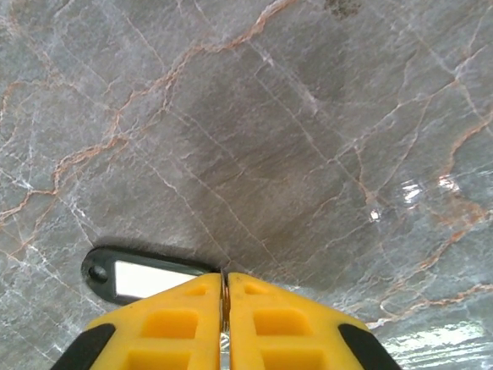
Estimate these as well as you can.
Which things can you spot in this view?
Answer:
A black tag with a white label and a pair of yellow gripper fingers with black parts, over a veined grey stone surface.
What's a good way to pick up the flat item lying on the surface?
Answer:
Pinch it gently by its edges.
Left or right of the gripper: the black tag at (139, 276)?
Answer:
left
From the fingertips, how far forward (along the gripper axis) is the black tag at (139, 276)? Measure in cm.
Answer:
0.9 centimetres
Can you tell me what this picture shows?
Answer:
Yellow gripper fingers are at the end of a black tag with a white label, which lies on a shiny grey stone surface with orange-brown and white veins.
